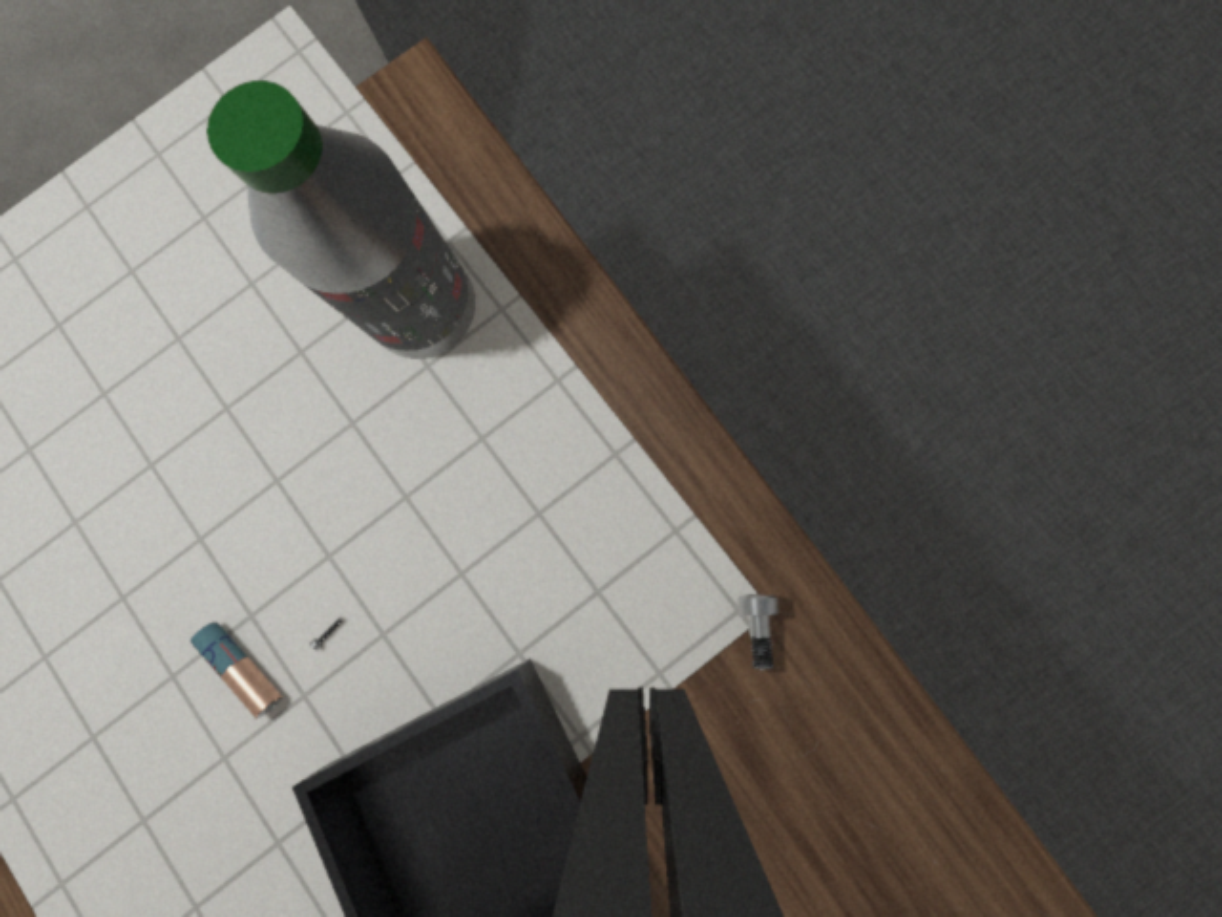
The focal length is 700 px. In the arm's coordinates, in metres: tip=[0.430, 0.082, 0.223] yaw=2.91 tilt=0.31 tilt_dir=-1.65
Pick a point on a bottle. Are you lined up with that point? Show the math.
Bottle: pixel (342, 220)
Where the gripper would land: (650, 610)
Gap right in the picture ~ -0.104 m
Gap up in the picture ~ 0.140 m
Picture right, in the arm's axes = (cos(yaw), sin(yaw)) = (cos(2.91), sin(2.91)) = (-0.973, 0.230)
Picture up, in the arm's axes = (-sin(yaw), cos(yaw)) = (-0.230, -0.973)
Move = gap right * picture right + gap up * picture up = -0.104 * (-0.973, 0.230) + 0.140 * (-0.230, -0.973) = (0.069, -0.160) m
New position = tip + move = (0.430, 0.082) + (0.069, -0.160) = (0.499, -0.078) m
Distance to move = sqrt(0.069**2 + (-0.160)**2) = 0.174 m
Lined up (within 0.02 m)? 0.174 >= 0.02, so no
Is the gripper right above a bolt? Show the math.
Bolt: pixel (760, 625)
Where the gripper would land: (650, 610)
Gap right in the picture ~ 0.051 m
Gap up in the picture ~ -0.006 m
Picture right, in the arm's axes = (cos(yaw), sin(yaw)) = (cos(2.91), sin(2.91)) = (-0.973, 0.230)
Picture up, in the arm's axes = (-sin(yaw), cos(yaw)) = (-0.230, -0.973)
Move = gap right * picture right + gap up * picture up = 0.051 * (-0.973, 0.230) + (-0.006) * (-0.230, -0.973) = (-0.048, 0.018) m
New position = tip + move = (0.430, 0.082) + (-0.048, 0.018) = (0.382, 0.100) m
Distance to move = sqrt((-0.048)**2 + 0.018**2) = 0.051 m
Lined up (within 0.02 m)? 0.051 >= 0.02, so no
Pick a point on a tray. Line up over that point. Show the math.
Tray: pixel (453, 809)
Where the gripper would land: (650, 610)
Gap right in the picture ~ -0.092 m
Gap up in the picture ~ -0.090 m
Picture right, in the arm's axes = (cos(yaw), sin(yaw)) = (cos(2.91), sin(2.91)) = (-0.973, 0.230)
Picture up, in the arm's axes = (-sin(yaw), cos(yaw)) = (-0.230, -0.973)
Move = gap right * picture right + gap up * picture up = -0.092 * (-0.973, 0.230) + (-0.090) * (-0.230, -0.973) = (0.110, 0.066) m
New position = tip + move = (0.430, 0.082) + (0.110, 0.066) = (0.540, 0.148) m
Distance to move = sqrt(0.110**2 + 0.066**2) = 0.128 m
Lined up before moving (within 0.02 m)? 0.128 >= 0.02, so no
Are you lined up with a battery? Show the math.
Battery: pixel (235, 669)
Where the gripper would land: (650, 610)
Gap right in the picture ~ -0.195 m
Gap up in the picture ~ -0.027 m
Picture right, in the arm's axes = (cos(yaw), sin(yaw)) = (cos(2.91), sin(2.91)) = (-0.973, 0.230)
Picture up, in the arm's axes = (-sin(yaw), cos(yaw)) = (-0.230, -0.973)
Move = gap right * picture right + gap up * picture up = -0.195 * (-0.973, 0.230) + (-0.027) * (-0.230, -0.973) = (0.196, -0.019) m
New position = tip + move = (0.430, 0.082) + (0.196, -0.019) = (0.626, 0.063) m
Distance to move = sqrt(0.196**2 + (-0.019)**2) = 0.197 m
Lined up (within 0.02 m)? 0.197 >= 0.02, so no
